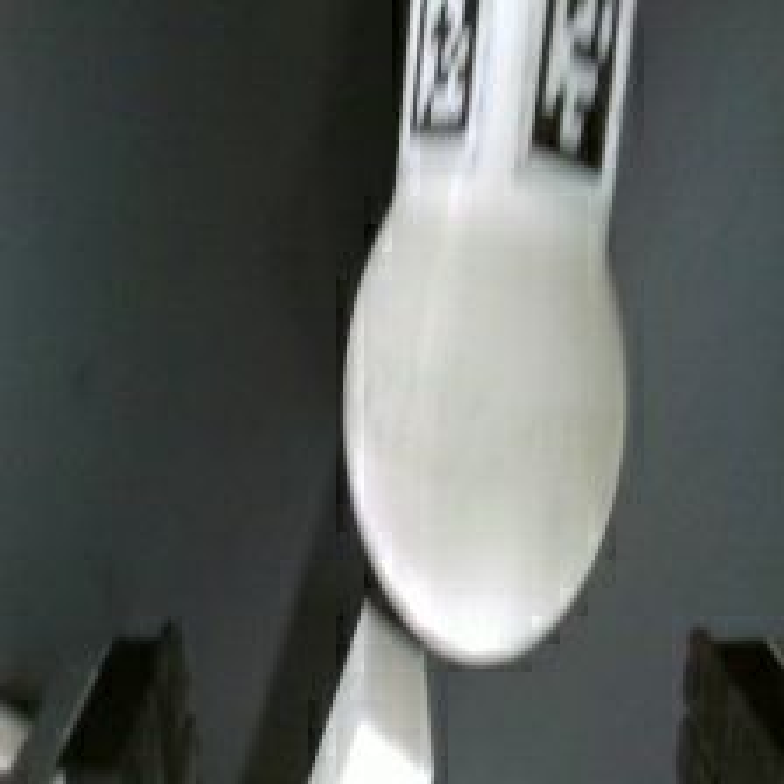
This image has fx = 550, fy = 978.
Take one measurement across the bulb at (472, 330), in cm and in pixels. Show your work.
True size ≈ 5.2 cm
Edges: (352, 329), (622, 333)
Size in pixels = √((622 - 352)² + (333 - 329)²) = 270 px
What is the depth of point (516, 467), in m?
0.097
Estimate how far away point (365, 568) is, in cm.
16.4
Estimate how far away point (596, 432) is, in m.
0.100
